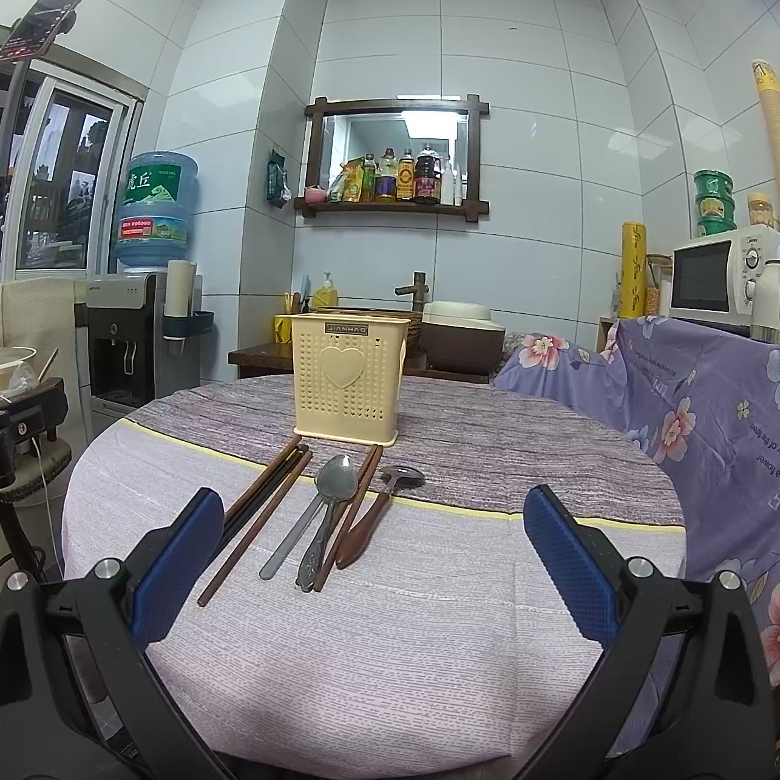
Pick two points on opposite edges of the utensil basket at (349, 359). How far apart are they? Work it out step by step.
True span ~ 13.2 cm
Opposite edges: (294, 372), (399, 382)
Span in the image = sqrt((399 - 294)**2 + (382 - 372)**2) = 105 px
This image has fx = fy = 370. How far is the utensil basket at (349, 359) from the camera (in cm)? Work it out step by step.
Distance = focal length * true span / span in the image = 370 * 13.2 / 105 = 46.5 cm
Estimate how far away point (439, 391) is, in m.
0.737
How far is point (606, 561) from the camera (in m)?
0.067
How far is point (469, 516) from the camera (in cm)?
30.6
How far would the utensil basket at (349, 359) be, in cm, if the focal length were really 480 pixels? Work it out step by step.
Distance = focal length * true span / span in the image = 480 * 13.2 / 105 = 60.3 cm
